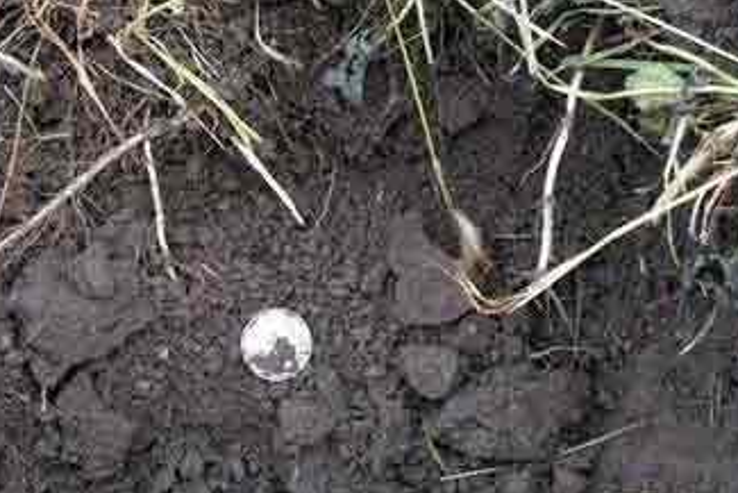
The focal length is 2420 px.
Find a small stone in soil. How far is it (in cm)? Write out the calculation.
Location: (423, 278)
Edges: (400, 216), (441, 323)
Span in pixels = sqrt((441 - 400)^2 + (323 - 216)^2) = 115 px
Actual span: about 3.1 cm
Distance = focal length * actual span / span in pixels = 2420 * 3.1 / 115 = 65.2 cm
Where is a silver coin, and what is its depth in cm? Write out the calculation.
Location: (275, 344)
Edges: (262, 310), (291, 378)
Span in pixels = sqrt((291 - 262)^2 + (378 - 310)^2) = 74 px
Actual span: about 2.0 cm
Distance = focal length * actual span / span in pixels = 2420 * 2.0 / 74 = 65.4 cm
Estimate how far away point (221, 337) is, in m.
0.662
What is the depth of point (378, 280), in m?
0.667
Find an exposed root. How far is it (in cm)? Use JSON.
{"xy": [1, 244], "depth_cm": 65.4}
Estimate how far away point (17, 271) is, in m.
0.658
